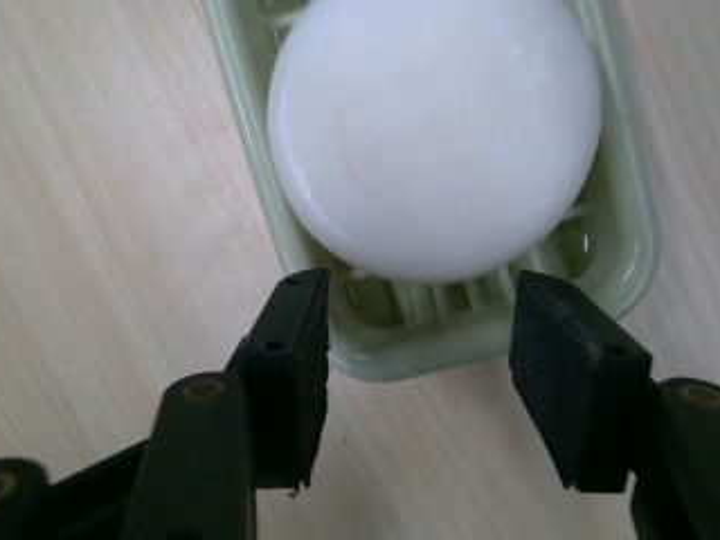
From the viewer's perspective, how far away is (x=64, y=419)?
17.2cm

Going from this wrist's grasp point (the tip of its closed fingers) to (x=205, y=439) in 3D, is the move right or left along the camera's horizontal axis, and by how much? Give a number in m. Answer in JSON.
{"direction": "left", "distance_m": 0.030}

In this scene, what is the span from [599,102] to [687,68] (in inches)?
2.43

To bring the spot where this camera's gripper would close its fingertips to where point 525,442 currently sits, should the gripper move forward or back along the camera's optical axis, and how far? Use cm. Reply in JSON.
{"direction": "forward", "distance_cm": 3.6}

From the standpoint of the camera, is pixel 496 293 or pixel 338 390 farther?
pixel 338 390

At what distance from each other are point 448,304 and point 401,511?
0.07 m

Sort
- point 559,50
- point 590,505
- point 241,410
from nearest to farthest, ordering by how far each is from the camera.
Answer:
point 241,410 < point 559,50 < point 590,505

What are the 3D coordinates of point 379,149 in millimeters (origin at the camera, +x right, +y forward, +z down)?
(4, 91, -22)

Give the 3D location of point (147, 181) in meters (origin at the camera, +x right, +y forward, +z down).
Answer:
(-0.067, 0.156, -0.028)

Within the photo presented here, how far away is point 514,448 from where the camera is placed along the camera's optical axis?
14.9 centimetres

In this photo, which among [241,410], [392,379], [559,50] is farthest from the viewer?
[392,379]

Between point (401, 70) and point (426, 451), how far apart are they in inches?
4.51

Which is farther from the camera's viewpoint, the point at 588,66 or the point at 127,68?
the point at 127,68

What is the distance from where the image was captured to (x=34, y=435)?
0.571 feet

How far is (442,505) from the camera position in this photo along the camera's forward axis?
0.15 m

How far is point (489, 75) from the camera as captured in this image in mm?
87

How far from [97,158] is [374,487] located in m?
0.14

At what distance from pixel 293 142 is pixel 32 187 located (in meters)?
0.12

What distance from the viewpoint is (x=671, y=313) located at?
13.7cm

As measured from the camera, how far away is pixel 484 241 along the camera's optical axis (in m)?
0.09

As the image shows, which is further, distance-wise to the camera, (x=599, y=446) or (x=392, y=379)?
(x=392, y=379)

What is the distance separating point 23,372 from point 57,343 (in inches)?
0.70

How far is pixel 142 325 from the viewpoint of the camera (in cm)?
16.2

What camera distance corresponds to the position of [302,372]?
0.07m

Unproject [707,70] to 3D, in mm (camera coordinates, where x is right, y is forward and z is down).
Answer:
(93, 127, -53)

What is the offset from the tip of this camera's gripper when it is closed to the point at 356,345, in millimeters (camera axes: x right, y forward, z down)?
(-13, 8, 12)

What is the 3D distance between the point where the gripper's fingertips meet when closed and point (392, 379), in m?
0.02
